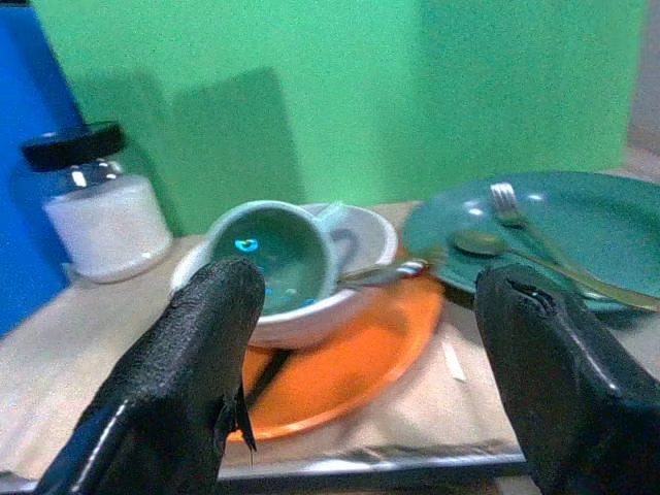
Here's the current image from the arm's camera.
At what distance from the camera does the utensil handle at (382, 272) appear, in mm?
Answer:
225 millimeters
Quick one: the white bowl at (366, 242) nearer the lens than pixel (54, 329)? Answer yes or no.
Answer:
Yes
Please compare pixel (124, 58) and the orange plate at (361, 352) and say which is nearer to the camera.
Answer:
The orange plate at (361, 352)
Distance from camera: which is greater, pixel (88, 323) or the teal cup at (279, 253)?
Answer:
Pixel (88, 323)
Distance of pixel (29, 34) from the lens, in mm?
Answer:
445 millimeters
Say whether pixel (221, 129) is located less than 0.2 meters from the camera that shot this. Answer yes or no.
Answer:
No
